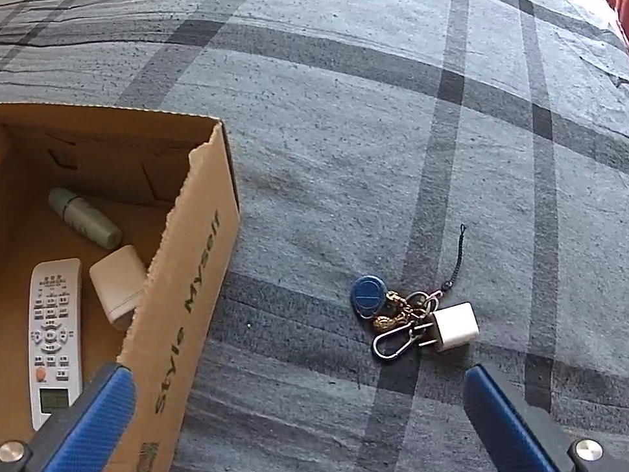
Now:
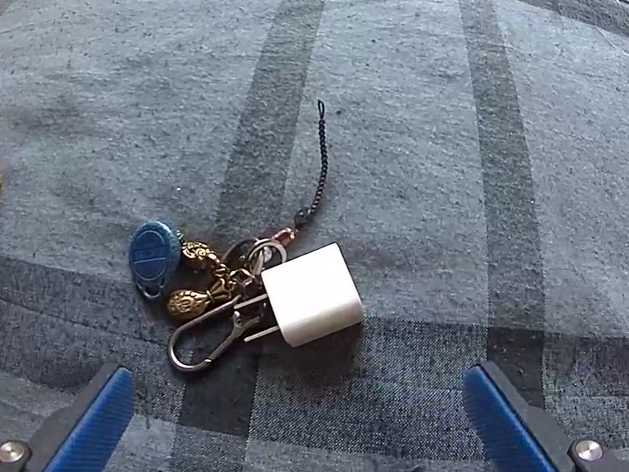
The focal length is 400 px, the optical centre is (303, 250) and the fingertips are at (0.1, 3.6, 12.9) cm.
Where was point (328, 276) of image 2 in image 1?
[465, 318]
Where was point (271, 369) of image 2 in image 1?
[426, 361]
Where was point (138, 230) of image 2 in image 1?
[360, 279]
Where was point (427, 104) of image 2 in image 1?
[510, 228]
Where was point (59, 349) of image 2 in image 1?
[305, 342]
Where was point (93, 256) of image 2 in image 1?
[325, 289]
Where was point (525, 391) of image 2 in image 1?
[541, 388]
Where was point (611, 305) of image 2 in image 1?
[590, 351]
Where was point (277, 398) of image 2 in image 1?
[429, 376]
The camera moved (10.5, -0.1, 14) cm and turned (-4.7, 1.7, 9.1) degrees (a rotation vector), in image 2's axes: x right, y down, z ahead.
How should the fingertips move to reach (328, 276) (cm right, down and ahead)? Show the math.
Same point in image 1: (465, 318)
Lens distortion: too large to triangulate
Depth ≈ 13.6 cm
Right of the camera = (x − centre x) × depth ÷ focal length = (328 − 303) × 13.6 ÷ 400 = 0.8 cm
Down from the camera = (y − centre y) × depth ÷ focal length = (276 − 250) × 13.6 ÷ 400 = 0.9 cm
Offset = (right, down, depth) − fingertips = (0.8, 0.9, 13.6) − (0.1, 3.6, 12.9) = (0.7, -2.7, 0.7) cm
Would closing now pinch that exact spot? no
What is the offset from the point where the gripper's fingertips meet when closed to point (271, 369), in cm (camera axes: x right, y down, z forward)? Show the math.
Same point in image 1: (426, 361)
Lens distortion: too large to triangulate
Depth ≈ 14.6 cm
Right of the camera ≈ -1.2 cm
Down from the camera ≈ 4.5 cm
Offset = (right, down, depth) − fingertips = (-1.2, 4.5, 14.6) − (0.1, 3.6, 12.9) = (-1.3, 0.9, 1.7) cm
Would closing now pinch that exact spot? maybe
